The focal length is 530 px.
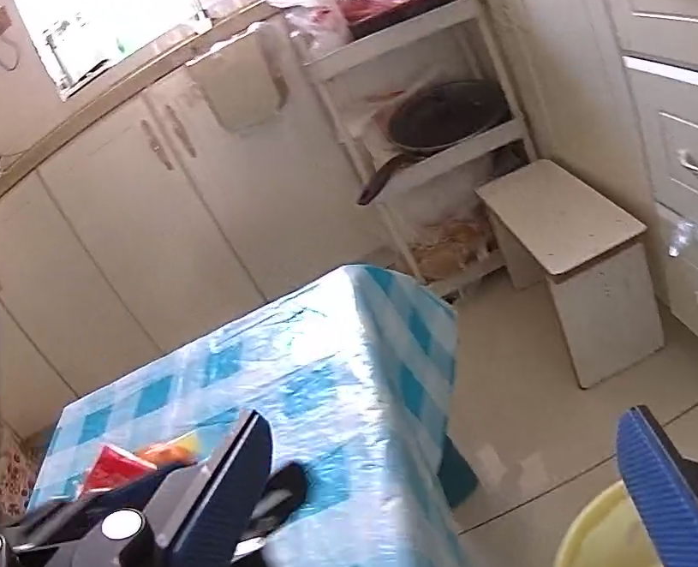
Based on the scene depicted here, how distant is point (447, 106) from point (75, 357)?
1277mm

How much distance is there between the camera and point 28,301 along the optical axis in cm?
135.3

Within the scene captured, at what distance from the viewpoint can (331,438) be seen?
0.42m

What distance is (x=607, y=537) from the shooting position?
16.43 inches

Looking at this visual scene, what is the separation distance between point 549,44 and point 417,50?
0.46 metres

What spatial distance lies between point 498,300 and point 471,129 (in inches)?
14.96

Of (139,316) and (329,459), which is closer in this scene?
(329,459)

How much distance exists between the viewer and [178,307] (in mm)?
1416

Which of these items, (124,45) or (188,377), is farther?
(124,45)

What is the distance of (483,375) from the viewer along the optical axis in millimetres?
983

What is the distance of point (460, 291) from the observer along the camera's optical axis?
121.7 centimetres

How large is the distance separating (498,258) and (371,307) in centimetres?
64.9

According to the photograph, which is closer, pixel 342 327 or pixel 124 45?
pixel 342 327

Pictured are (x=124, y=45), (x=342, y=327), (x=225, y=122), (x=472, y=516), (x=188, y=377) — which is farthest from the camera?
(x=124, y=45)

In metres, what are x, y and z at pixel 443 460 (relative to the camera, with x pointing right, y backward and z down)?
(0.133, -0.742, 0.263)

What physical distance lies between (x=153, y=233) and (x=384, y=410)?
1070 millimetres

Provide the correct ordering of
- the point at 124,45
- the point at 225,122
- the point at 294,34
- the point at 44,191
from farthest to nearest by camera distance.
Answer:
the point at 124,45
the point at 44,191
the point at 225,122
the point at 294,34

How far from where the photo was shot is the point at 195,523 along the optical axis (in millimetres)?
82

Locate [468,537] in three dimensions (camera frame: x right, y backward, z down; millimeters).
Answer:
(170, -727, 391)

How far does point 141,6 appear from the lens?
1547 millimetres

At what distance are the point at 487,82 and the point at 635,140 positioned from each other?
53.4 cm

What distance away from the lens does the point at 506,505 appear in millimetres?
738

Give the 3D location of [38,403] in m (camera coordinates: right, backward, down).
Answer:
(-1.059, -1.516, 0.391)
